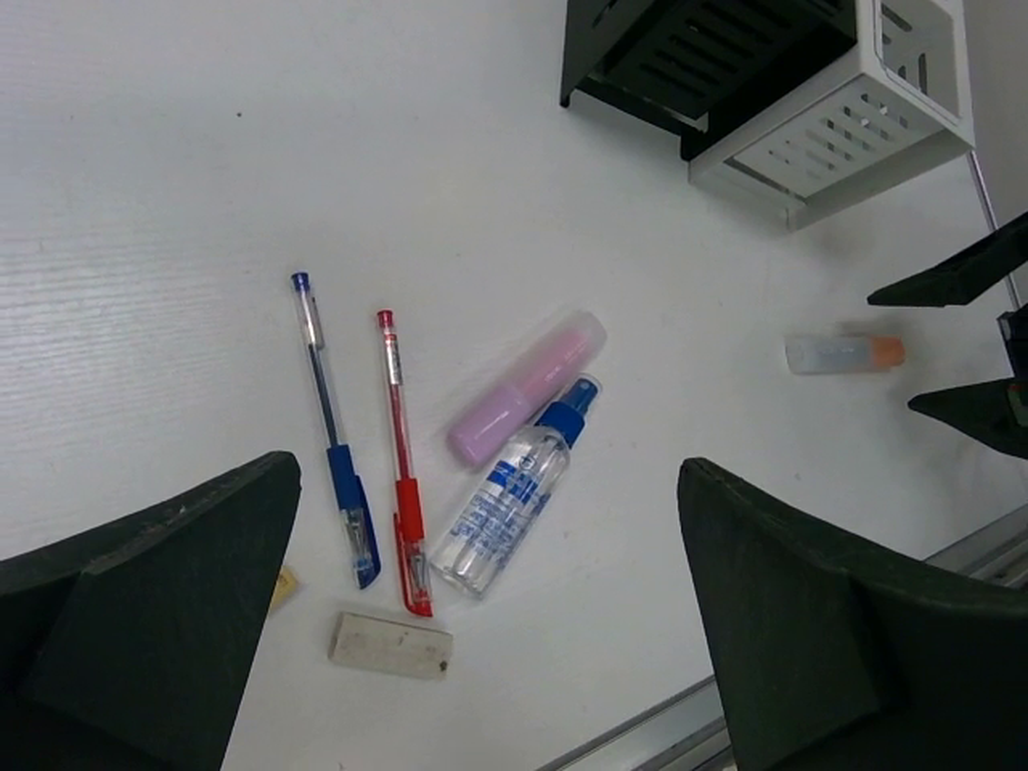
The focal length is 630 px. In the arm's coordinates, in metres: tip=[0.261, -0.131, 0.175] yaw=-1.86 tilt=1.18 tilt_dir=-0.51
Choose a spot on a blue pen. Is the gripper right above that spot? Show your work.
Blue pen: at (347, 485)
Spot straight below the gripper: (335, 505)
Error right in the image ≈ 0.005 m
Error up in the image ≈ 0.009 m
Image right, in the arm's axes = (cos(yaw), sin(yaw)) = (cos(-1.86), sin(-1.86)) = (-0.285, -0.958)
Image up, in the arm's axes = (-sin(yaw), cos(yaw)) = (0.958, -0.285)
Move = error right × image right + error up × image up = 0.005 × (-0.285, -0.958) + 0.009 × (0.958, -0.285) = (0.007, -0.007) m
Target = tip + move = (0.261, -0.131) + (0.007, -0.007) = (0.268, -0.138) m
Length of the move = √(0.007² + (-0.007)²) = 0.010 m
Lined up (within 0.02 m)? 0.010 < 0.02, so yes
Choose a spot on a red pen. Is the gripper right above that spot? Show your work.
Red pen: at (408, 526)
Spot straight below the gripper: (335, 505)
Error right in the image ≈ 0.035 m
Error up in the image ≈ -0.008 m
Image right, in the arm's axes = (cos(yaw), sin(yaw)) = (cos(-1.86), sin(-1.86)) = (-0.285, -0.958)
Image up, in the arm's axes = (-sin(yaw), cos(yaw)) = (0.958, -0.285)
Move = error right × image right + error up × image up = 0.035 × (-0.285, -0.958) + (-0.008) × (0.958, -0.285) = (-0.018, -0.031) m
Target = tip + move = (0.261, -0.131) + (-0.018, -0.031) = (0.243, -0.162) m
Length of the move = √((-0.018)² + (-0.031)²) = 0.036 m
Lined up (within 0.02 m)? 0.036 ≥ 0.02, so no
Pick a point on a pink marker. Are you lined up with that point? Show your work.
Pink marker: at (566, 352)
Spot straight below the gripper: (335, 505)
Error right in the image ≈ 0.117 m
Error up in the image ≈ 0.086 m
Image right, in the arm's axes = (cos(yaw), sin(yaw)) = (cos(-1.86), sin(-1.86)) = (-0.285, -0.958)
Image up, in the arm's axes = (-sin(yaw), cos(yaw)) = (0.958, -0.285)
Move = error right × image right + error up × image up = 0.117 × (-0.285, -0.958) + 0.086 × (0.958, -0.285) = (0.049, -0.137) m
Target = tip + move = (0.261, -0.131) + (0.049, -0.137) = (0.310, -0.268) m
Length of the move = √(0.049² + (-0.137)²) = 0.145 m
Lined up (within 0.02 m)? 0.145 ≥ 0.02, so no
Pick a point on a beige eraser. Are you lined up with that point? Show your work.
Beige eraser: at (370, 643)
Spot straight below the gripper: (335, 505)
Error right in the image ≈ 0.019 m
Error up in the image ≈ -0.059 m
Image right, in the arm's axes = (cos(yaw), sin(yaw)) = (cos(-1.86), sin(-1.86)) = (-0.285, -0.958)
Image up, in the arm's axes = (-sin(yaw), cos(yaw)) = (0.958, -0.285)
Move = error right × image right + error up × image up = 0.019 × (-0.285, -0.958) + (-0.059) × (0.958, -0.285) = (-0.062, -0.001) m
Target = tip + move = (0.261, -0.131) + (-0.062, -0.001) = (0.199, -0.132) m
Length of the move = √((-0.062)² + (-0.001)²) = 0.062 m
Lined up (within 0.02 m)? 0.062 ≥ 0.02, so no
